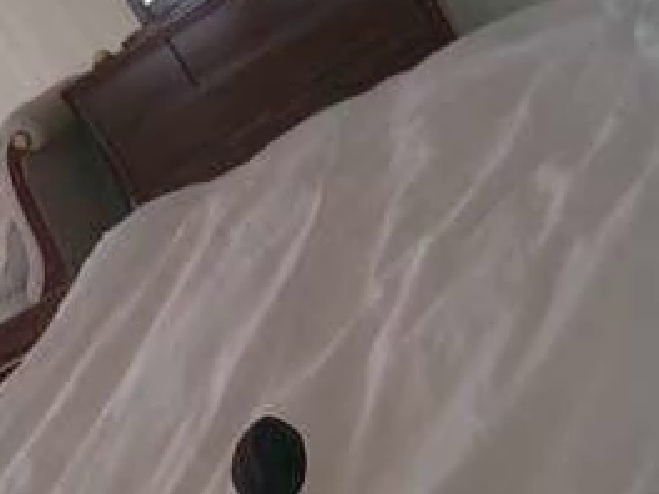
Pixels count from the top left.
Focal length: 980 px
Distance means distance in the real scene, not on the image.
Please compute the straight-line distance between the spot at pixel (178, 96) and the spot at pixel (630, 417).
2.758 m.
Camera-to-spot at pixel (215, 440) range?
0.708 m.
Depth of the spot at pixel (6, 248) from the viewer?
3.159 m.
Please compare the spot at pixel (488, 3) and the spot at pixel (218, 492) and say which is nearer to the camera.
The spot at pixel (218, 492).
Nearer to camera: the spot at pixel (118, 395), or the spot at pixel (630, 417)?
The spot at pixel (630, 417).
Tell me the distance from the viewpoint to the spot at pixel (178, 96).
3.125 m.
